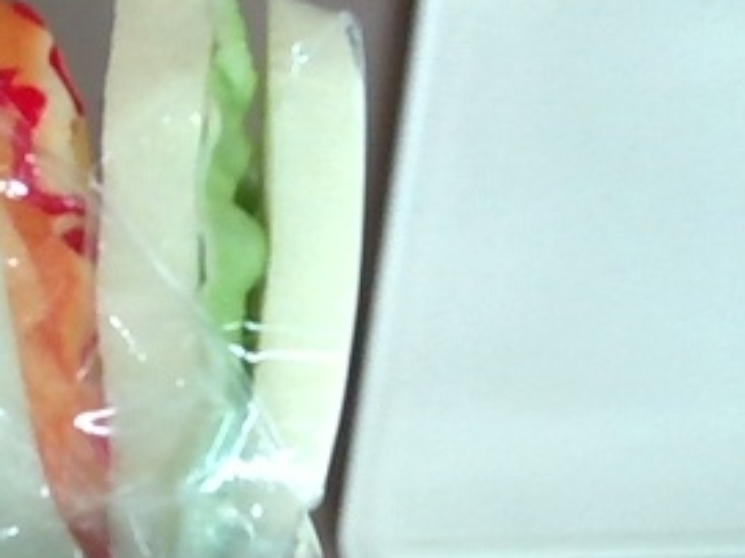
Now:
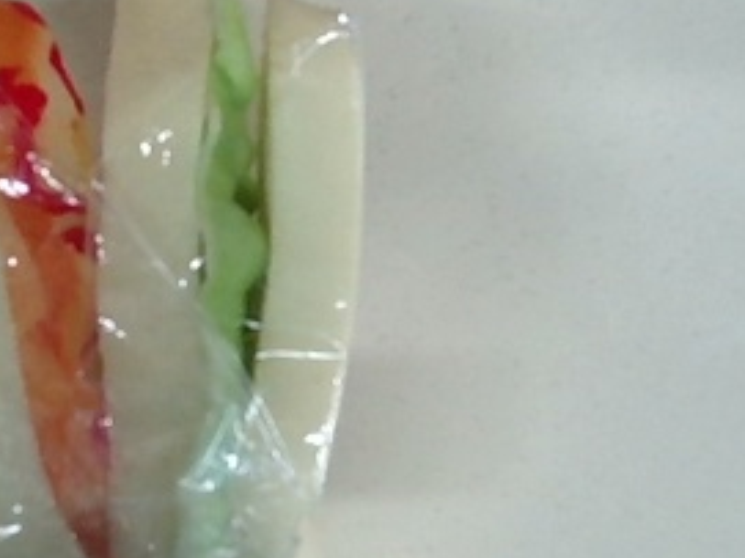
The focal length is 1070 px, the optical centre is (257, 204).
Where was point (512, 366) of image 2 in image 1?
[671, 284]
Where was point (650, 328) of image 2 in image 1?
[741, 264]
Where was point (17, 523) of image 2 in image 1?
moved
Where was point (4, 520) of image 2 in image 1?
moved
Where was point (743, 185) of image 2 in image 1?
out of view
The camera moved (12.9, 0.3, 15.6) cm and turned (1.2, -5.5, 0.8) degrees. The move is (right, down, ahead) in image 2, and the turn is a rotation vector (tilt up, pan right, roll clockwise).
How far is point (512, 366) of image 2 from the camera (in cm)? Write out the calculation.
Match in image 1: (671, 284)
Lens distortion: small
Without the rotation = (671, 284) rotated by (-1.2, 5.5, -0.8) degrees = (796, 304)
Shift in x = 796 - 512 = 284 px
Pixels from centre = 796 - 257 = 539 px
Depth = (focal length * move right - pixels from centre * move ahead) / shift = (1070 * 12.9 - 539 * 15.6) / 284 = (13803 - 8408.4) / 284 = 5394.6 / 284 = 19.0 cm
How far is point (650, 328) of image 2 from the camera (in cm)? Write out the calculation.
Match in image 1: (741, 264)
Lens distortion: small
Without the rotation = (741, 264) rotated by (-1.2, 5.5, -0.8) degrees = (873, 282)
Shift in x = 873 - 650 = 223 px
Pixels from centre = 873 - 257 = 616 px
Depth = (focal length * move right - pixels from centre * move ahead) / shift = (1070 * 12.9 - 616 * 15.6) / 223 = (13803 - 9609.6) / 223 = 4193.4 / 223 = 18.8 cm
